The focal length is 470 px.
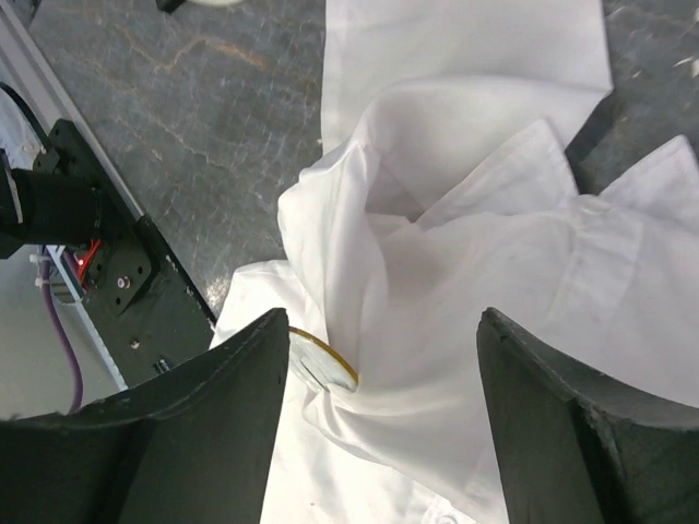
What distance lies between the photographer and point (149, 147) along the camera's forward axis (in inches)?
16.70

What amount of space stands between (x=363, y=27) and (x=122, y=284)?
290 millimetres

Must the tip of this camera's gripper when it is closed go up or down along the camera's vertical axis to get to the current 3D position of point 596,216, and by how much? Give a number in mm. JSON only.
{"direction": "up", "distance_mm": 37}

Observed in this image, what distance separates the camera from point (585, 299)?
0.182m

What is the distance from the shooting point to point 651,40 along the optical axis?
227 mm

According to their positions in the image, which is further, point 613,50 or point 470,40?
point 470,40

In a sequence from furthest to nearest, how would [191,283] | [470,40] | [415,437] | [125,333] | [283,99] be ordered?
[125,333], [191,283], [283,99], [470,40], [415,437]

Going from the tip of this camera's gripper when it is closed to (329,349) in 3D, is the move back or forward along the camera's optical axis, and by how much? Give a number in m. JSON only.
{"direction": "forward", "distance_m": 0.021}

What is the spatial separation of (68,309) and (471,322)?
0.437 metres

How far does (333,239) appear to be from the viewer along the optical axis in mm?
211

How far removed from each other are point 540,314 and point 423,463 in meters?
0.072

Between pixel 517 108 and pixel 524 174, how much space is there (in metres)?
0.033

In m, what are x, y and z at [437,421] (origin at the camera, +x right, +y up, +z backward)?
(0.033, -0.059, -0.171)

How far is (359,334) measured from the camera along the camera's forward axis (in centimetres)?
18.7

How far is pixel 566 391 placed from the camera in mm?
79

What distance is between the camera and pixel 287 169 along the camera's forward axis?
0.346 metres

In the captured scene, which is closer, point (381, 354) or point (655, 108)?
point (381, 354)

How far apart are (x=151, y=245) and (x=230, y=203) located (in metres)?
0.094

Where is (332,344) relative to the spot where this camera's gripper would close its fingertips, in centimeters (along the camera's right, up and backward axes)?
(-1.7, -1.4, -3.3)

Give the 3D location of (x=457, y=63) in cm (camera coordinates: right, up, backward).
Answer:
(6.5, 11.9, -28.0)

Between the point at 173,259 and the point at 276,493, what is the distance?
0.672 feet

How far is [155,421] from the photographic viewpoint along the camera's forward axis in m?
0.066

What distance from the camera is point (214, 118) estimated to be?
383 mm

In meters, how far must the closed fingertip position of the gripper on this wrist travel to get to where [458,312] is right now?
0.054

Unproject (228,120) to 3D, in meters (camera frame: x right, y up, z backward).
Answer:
(-0.093, 0.110, -0.376)

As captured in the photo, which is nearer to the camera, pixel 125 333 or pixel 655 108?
pixel 655 108

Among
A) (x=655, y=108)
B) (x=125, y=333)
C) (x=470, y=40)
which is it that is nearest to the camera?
(x=655, y=108)
